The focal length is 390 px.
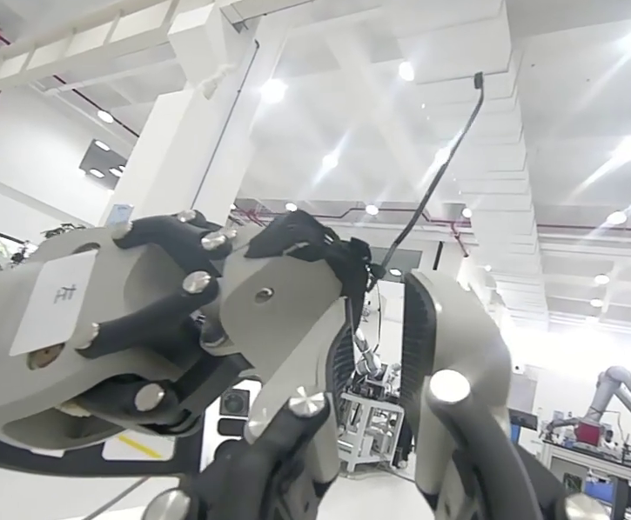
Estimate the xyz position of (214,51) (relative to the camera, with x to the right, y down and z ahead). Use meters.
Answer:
(-0.887, -1.927, 4.086)

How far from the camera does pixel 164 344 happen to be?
12.5 centimetres

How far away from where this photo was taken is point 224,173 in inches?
195.53

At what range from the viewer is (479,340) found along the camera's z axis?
8.8cm

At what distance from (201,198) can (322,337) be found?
4.994 meters

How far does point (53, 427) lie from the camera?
0.138 m

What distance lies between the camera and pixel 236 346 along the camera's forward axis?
0.397ft

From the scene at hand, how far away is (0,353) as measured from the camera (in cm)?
13.3

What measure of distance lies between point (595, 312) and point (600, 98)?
4.236 meters

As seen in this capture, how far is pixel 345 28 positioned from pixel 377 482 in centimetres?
446.6

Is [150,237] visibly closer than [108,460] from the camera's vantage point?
Yes

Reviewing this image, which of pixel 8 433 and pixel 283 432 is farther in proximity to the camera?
pixel 8 433

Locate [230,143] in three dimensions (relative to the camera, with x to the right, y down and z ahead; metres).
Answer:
(-0.941, -1.334, 4.973)

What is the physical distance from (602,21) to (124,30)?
4.613m

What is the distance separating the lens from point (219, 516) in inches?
2.51

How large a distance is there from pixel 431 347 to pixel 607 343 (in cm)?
750.7

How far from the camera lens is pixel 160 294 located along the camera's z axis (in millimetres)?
147

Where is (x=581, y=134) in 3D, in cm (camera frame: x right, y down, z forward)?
(279.1, -130.8, 377.3)

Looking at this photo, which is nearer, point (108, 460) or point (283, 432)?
point (283, 432)

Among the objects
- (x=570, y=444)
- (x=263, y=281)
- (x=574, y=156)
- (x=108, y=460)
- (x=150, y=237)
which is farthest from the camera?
(x=574, y=156)

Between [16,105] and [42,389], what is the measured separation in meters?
8.403

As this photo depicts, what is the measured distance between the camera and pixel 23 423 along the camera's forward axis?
131mm

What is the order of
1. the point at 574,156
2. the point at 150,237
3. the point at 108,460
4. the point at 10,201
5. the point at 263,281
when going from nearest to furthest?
the point at 263,281
the point at 150,237
the point at 108,460
the point at 574,156
the point at 10,201
